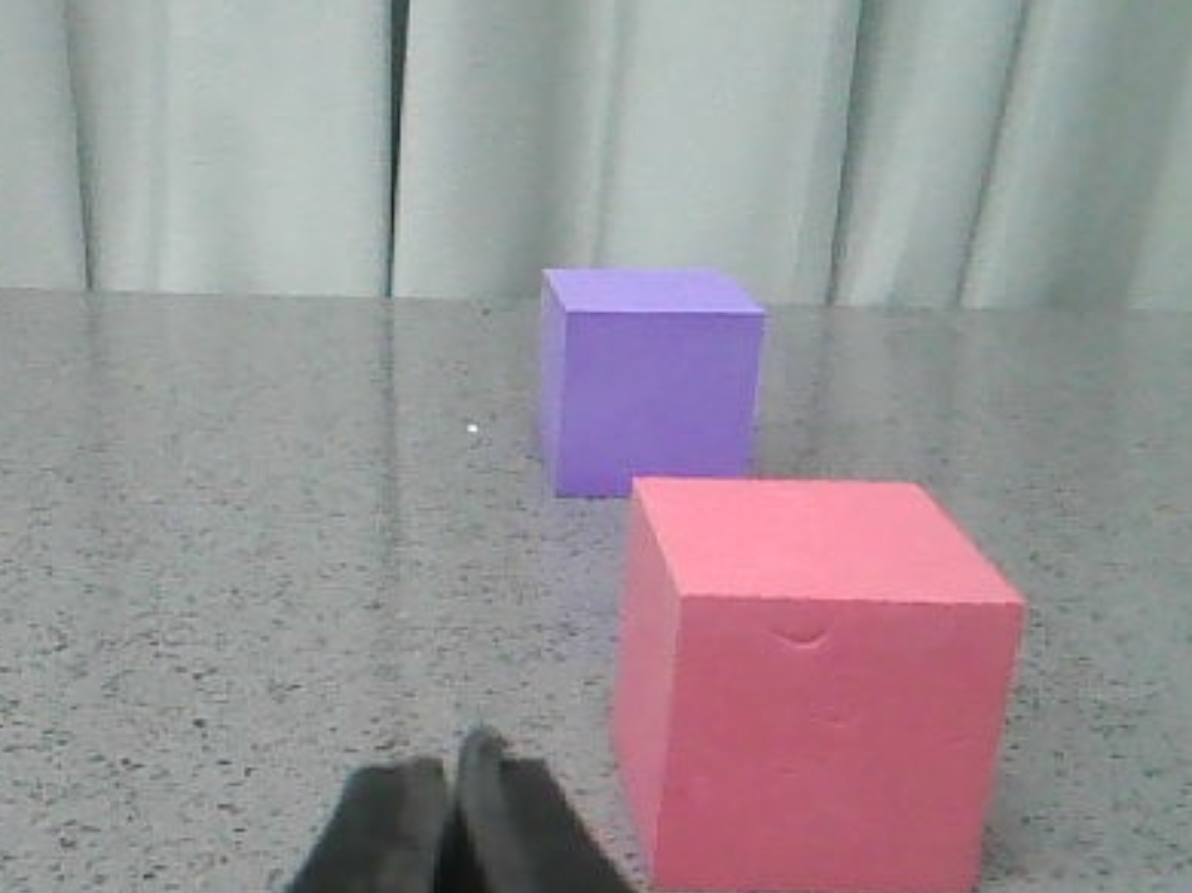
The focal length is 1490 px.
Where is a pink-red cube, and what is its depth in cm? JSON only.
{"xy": [820, 634], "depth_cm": 25.5}
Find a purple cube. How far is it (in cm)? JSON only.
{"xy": [649, 353], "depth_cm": 44.9}
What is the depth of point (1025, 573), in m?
0.418
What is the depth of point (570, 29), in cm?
69.0
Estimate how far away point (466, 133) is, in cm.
69.3
